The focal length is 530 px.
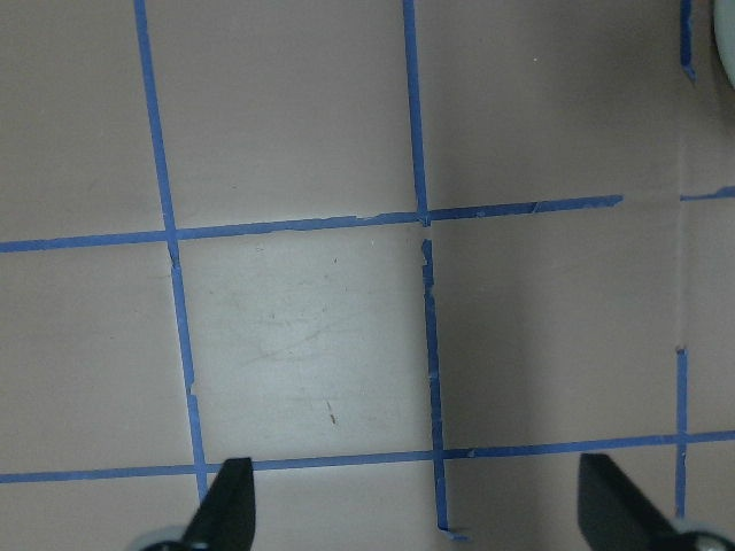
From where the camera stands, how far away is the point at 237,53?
1.561 ft

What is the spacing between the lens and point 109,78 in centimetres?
48.1

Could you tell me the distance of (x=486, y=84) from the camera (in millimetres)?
477

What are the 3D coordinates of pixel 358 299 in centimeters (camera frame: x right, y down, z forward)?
(-1.1, 2.0, 50.8)

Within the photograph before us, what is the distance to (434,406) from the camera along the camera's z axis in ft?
1.718

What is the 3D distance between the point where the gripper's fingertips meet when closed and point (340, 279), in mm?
352

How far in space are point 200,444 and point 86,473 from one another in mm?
123

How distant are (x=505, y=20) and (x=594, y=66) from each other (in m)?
0.089

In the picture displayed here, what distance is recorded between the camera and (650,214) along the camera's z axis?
19.36 inches

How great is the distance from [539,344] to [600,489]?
396mm

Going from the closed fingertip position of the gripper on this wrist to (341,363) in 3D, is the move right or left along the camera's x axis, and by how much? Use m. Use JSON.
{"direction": "left", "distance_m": 0.041}

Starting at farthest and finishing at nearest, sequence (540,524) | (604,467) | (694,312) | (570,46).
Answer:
(540,524)
(694,312)
(570,46)
(604,467)

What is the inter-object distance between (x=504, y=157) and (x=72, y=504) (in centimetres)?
55.2

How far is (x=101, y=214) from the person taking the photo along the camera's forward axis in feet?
1.639

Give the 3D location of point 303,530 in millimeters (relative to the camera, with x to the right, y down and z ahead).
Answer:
(-69, 260, 546)

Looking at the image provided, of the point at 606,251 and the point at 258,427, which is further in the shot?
the point at 258,427

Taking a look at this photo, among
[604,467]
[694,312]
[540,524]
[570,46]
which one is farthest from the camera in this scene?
[540,524]

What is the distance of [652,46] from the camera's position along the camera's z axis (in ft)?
1.540

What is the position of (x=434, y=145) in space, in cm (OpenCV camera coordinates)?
(5.8, -12.1, 48.6)

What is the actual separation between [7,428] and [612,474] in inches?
23.44

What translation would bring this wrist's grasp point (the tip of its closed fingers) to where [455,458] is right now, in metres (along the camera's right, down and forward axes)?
(0.072, 0.123, 0.371)

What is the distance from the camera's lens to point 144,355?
0.520 m

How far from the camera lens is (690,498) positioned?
1.754ft

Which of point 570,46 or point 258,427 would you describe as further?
point 258,427

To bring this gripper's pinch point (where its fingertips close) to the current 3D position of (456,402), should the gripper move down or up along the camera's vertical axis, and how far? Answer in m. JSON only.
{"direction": "down", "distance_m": 0.065}

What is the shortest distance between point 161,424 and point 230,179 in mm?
253

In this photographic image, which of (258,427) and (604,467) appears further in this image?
(258,427)
